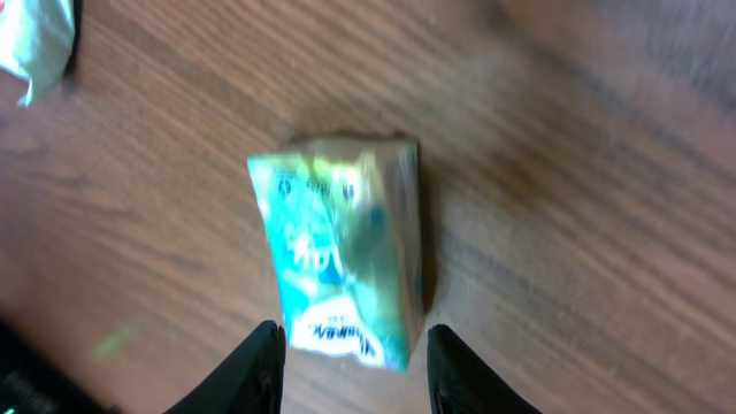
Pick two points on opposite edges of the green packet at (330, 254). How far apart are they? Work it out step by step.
True size ≈ 4.8 cm
Opposite edges: (273, 256), (420, 251)
Size in pixels = sqrt((420 - 273)^2 + (256 - 251)^2) = 147 px
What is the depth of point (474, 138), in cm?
11.2
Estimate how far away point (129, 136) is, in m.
0.169
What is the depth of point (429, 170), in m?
0.121
